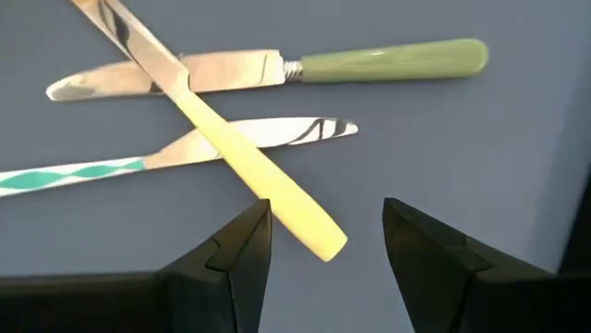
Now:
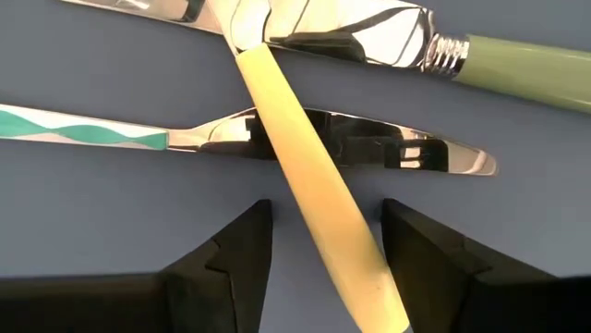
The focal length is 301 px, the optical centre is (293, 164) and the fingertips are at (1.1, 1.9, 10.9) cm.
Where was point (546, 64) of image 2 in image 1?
[352, 60]
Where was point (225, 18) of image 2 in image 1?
[165, 84]
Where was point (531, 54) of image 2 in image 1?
[343, 57]
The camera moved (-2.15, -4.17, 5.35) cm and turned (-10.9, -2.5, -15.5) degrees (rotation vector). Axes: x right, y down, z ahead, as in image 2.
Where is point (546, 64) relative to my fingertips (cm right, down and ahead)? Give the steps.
In image 1: (352, 60)
Lens distortion: small
Corrected for the turn = (352, 60) rotated by (10.9, 2.5, 15.5) degrees = (408, 14)
Parallax in x = 408 - 546 = -138 px
Pixels from centre = 408 - 293 = 115 px
Depth = (focal length * move right - pixels from centre * move ahead) / parallax = (301 * (-2.15) - 115 * 5.35) / (-138) = (-647.15 - 615.25) / (-138) = -1262.4 / (-138) = 9.1 cm
Right of the camera = (x - centre x) * depth / focal length = (546 - 293) * 9.1 / 301 = 7.6 cm
Down from the camera = (y - centre y) * depth / focal length = (64 - 164) * 9.1 / 301 = -3.0 cm
From the fingertips = (right, down, depth) - fingertips = (7.6, -3.0, 9.1) - (1.1, 1.9, 10.9) = (6.5, -4.9, -1.8) cm
Between the fingers? no
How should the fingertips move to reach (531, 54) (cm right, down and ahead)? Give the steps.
In image 1: (343, 57)
Lens distortion: small
Corrected for the turn = (343, 57) rotated by (10.9, 2.5, 15.5) degrees = (399, 8)
Parallax in x = 399 - 531 = -132 px
Pixels from centre = 399 - 293 = 106 px
Depth = (focal length * move right - pixels from centre * move ahead) / parallax = (301 * (-2.15) - 106 * 5.35) / (-132) = (-647.15 - 567.1) / (-132) = -1214.25 / (-132) = 9.2 cm
Right of the camera: about 7.4 cm
Down from the camera: about -3.4 cm
From the fingertips = (right, down, depth) - fingertips = (7.4, -3.4, 9.2) - (1.1, 1.9, 10.9) = (6.3, -5.3, -1.7) cm
Between the fingers? no
